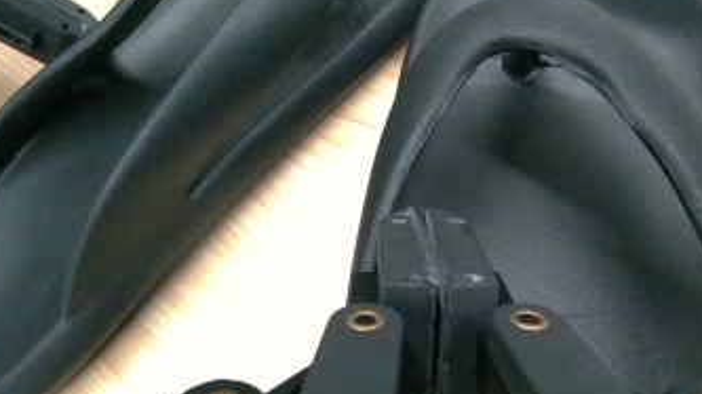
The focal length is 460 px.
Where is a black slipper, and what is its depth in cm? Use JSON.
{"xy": [140, 133], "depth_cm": 14.1}
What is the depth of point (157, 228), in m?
0.162
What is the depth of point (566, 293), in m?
0.123
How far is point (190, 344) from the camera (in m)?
0.172
